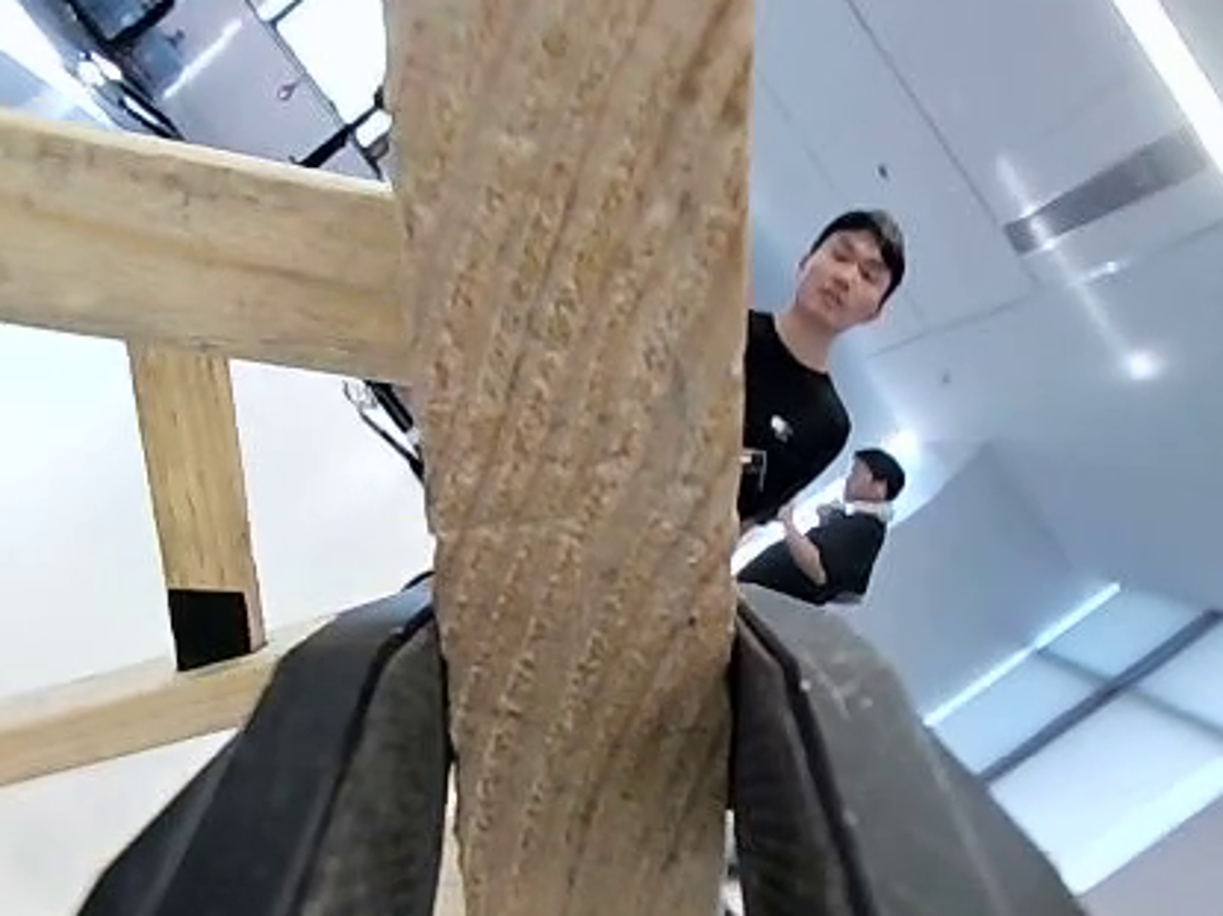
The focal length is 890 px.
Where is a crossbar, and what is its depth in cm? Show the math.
Location: (25, 216)
Opposite edges: (21, 324), (51, 120)
Size in the image = √((51 - 21)² + (324 - 120)²) = 206 px
Physical size ≈ 2.3 cm
Depth = focal length · physical size / size in the image = 890 · 2.3 / 206 = 9.9 cm
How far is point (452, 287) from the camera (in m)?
0.079
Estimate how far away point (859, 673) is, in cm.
7.4
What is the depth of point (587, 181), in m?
0.076
